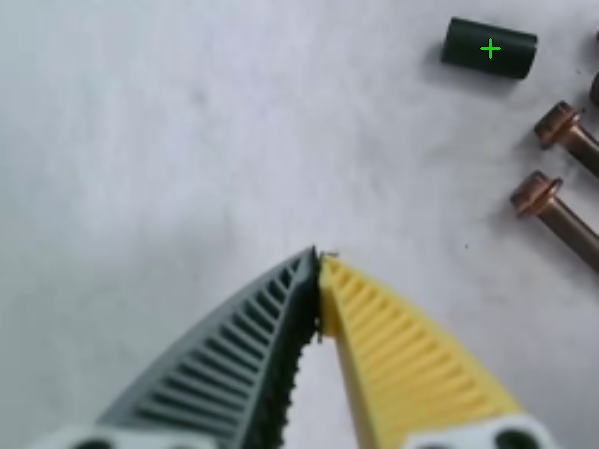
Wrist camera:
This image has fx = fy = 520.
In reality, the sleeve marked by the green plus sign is 1.6 cm wide.
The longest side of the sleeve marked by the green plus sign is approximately 3.1 cm.
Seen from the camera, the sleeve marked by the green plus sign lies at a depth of 18.5 cm.
